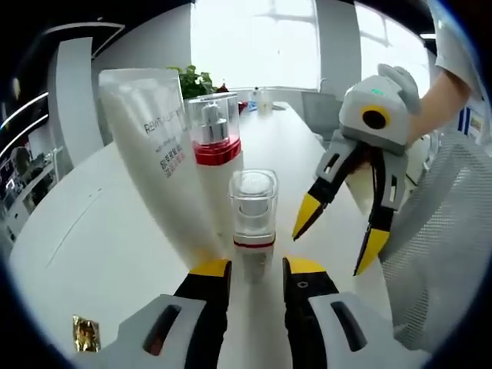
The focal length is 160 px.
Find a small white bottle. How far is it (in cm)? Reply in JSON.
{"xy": [254, 188], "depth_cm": 8.8}
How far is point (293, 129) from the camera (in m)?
0.62
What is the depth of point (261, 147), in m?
0.45
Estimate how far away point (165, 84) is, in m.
0.06
